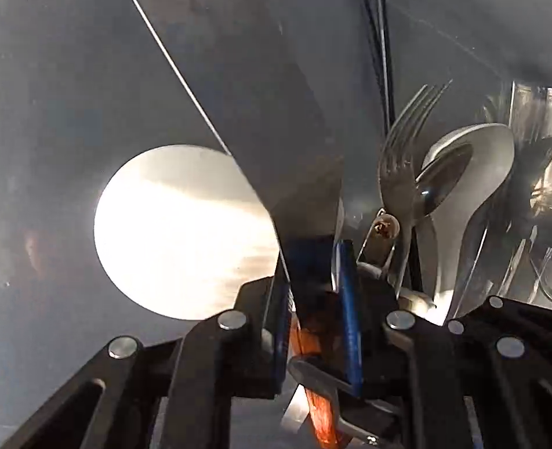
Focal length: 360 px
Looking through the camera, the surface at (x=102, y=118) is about 106 mm away.
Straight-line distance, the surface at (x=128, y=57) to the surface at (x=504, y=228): 298 mm.
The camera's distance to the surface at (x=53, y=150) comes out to 101 mm.
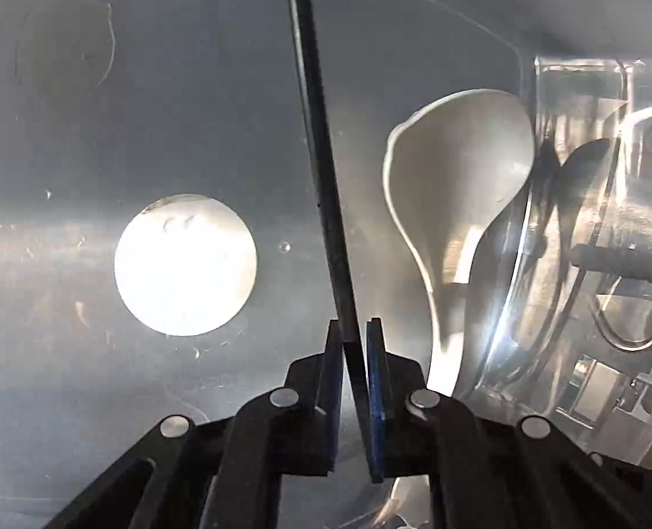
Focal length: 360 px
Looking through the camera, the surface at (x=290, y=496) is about 168 mm away.
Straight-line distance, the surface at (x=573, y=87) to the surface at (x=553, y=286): 135 mm.
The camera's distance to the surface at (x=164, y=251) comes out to 102 mm.
